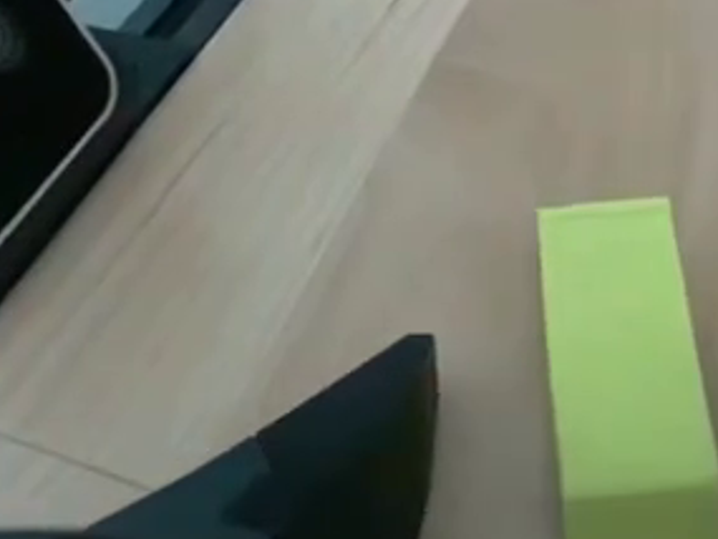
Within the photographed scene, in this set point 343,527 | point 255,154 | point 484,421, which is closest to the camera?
point 343,527

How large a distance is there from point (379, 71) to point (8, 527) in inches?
3.11

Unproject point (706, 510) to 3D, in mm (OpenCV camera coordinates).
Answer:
(37, 26, 83)

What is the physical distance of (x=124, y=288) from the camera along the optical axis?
12.5 cm

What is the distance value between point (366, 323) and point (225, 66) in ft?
0.196

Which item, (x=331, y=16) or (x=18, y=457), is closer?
(x=18, y=457)

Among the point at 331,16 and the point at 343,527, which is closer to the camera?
the point at 343,527

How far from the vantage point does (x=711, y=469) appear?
0.273 feet

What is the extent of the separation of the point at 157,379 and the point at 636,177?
70 millimetres

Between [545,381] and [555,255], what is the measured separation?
1.6 cm

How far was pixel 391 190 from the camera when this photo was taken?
0.118m

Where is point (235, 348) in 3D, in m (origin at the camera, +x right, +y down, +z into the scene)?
(-0.016, 0.010, 0.115)

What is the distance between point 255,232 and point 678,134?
63mm

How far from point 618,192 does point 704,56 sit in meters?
0.030

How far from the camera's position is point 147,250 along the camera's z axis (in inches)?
5.04

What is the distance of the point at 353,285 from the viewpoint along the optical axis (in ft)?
0.369

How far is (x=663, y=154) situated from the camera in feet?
0.364

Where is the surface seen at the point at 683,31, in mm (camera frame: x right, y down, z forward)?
(52, -38, 121)

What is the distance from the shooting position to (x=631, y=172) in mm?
111

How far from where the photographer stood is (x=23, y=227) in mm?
132

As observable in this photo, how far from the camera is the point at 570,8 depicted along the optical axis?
12.9 cm

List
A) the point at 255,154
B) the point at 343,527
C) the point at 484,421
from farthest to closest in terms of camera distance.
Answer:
the point at 255,154, the point at 484,421, the point at 343,527

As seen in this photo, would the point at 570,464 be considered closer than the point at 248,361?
Yes
